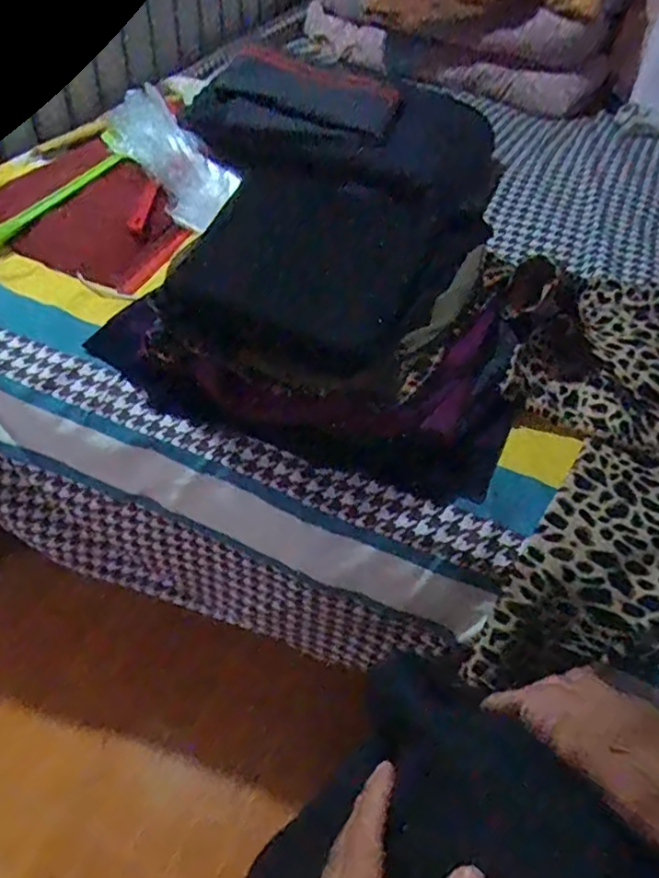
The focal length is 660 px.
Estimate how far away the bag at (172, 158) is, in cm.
98.9
